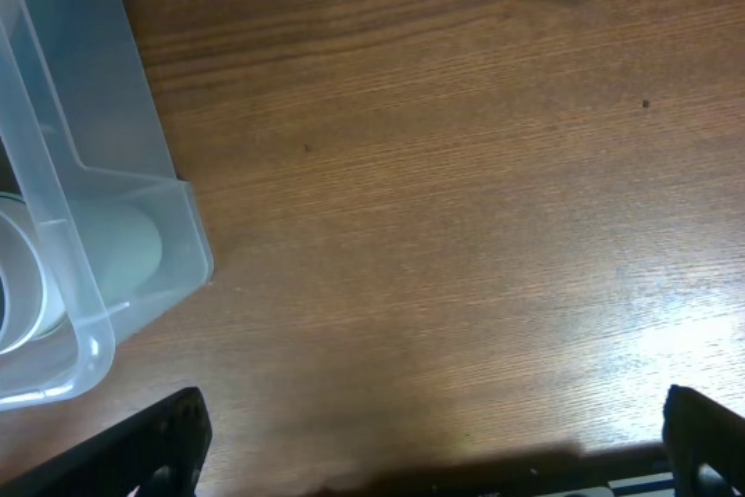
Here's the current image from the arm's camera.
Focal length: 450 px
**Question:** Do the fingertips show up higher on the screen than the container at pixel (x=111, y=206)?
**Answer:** no

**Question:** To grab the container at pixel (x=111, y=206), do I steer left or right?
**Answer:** left

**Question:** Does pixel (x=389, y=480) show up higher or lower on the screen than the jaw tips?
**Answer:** lower

